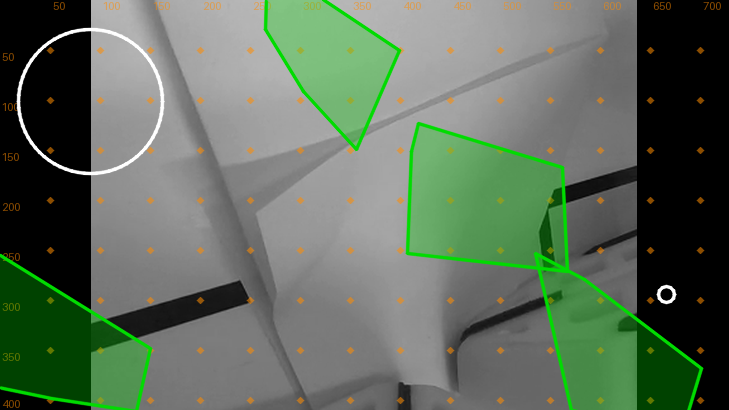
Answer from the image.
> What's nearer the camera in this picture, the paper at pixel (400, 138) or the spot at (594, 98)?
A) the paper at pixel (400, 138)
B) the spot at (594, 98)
A
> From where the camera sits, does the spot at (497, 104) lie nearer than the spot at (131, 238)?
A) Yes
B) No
B
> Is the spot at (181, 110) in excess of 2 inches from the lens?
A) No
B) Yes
B
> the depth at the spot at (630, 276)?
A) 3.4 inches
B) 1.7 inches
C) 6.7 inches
A
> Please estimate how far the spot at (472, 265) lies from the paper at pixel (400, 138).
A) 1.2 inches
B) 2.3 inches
A
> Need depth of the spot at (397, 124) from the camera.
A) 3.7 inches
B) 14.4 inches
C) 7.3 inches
A
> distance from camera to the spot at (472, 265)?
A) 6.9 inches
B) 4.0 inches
B
